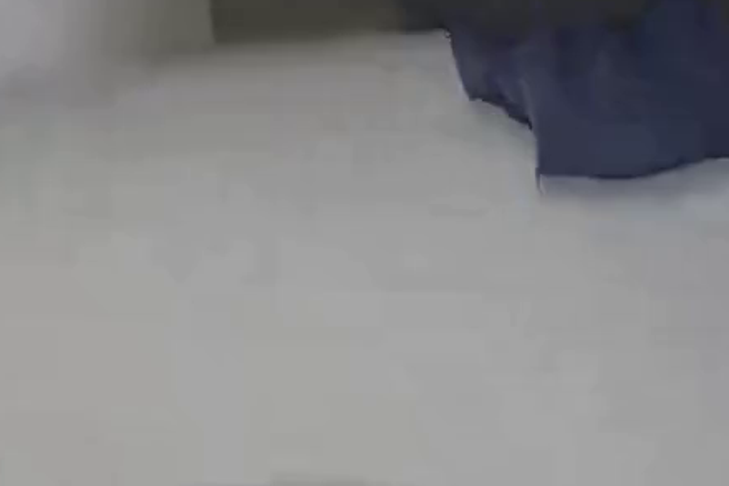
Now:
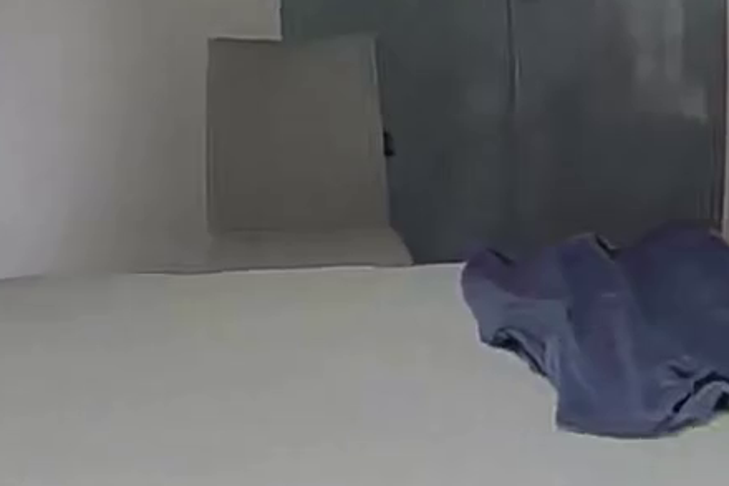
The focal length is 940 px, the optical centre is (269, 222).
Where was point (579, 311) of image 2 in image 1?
[565, 68]
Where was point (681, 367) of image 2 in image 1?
[665, 121]
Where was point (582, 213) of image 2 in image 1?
[594, 0]
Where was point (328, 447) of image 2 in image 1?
[310, 204]
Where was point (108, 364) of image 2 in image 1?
[100, 146]
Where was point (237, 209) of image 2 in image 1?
[242, 19]
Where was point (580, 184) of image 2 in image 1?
out of view
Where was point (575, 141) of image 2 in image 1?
out of view
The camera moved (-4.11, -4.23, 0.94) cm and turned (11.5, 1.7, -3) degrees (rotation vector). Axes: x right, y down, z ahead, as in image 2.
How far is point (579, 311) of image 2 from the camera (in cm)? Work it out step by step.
In image 1: (565, 68)
Lens distortion: too large to triangulate
Depth by eye ≈ 97.4 cm
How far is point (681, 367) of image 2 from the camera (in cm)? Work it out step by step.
In image 1: (665, 121)
Lens distortion: too large to triangulate
Depth by eye ≈ 81.6 cm
